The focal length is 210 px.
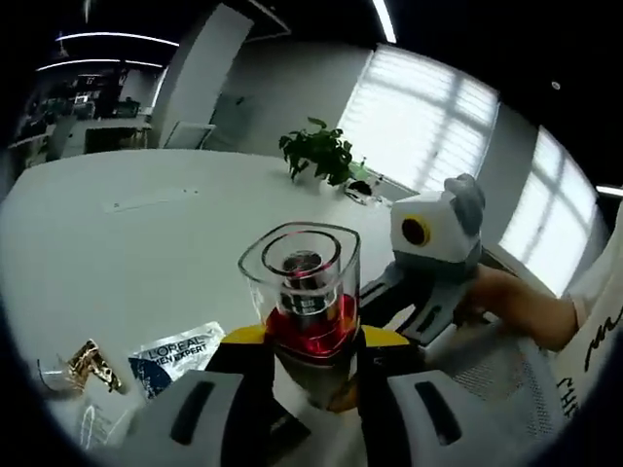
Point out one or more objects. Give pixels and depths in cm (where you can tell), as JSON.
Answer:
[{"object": "gold wrapper", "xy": [91, 363]}, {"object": "potted plant", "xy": [316, 153], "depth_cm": 85.9}, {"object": "table", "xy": [145, 233], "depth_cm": 26.3}]

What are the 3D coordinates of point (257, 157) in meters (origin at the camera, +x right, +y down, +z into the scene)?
(-0.396, -0.505, 1.279)

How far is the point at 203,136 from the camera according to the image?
112.4cm

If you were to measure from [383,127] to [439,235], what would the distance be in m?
2.396

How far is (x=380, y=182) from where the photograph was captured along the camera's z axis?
163.7 cm

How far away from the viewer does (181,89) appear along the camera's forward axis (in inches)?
64.06

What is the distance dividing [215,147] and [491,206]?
4111 millimetres

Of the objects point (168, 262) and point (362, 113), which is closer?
point (168, 262)

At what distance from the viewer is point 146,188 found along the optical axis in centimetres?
38.4

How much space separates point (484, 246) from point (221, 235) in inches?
102.06

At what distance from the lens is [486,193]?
5.611 feet

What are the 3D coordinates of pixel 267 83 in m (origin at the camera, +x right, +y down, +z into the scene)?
(-0.740, -2.244, 2.437)

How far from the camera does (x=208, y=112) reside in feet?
7.246

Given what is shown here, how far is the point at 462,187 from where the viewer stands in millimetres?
123

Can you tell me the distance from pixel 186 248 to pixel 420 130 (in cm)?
244.4

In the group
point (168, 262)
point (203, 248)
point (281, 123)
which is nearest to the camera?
point (168, 262)

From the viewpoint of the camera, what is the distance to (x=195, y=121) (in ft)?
6.893

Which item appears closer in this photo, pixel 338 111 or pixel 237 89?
pixel 338 111
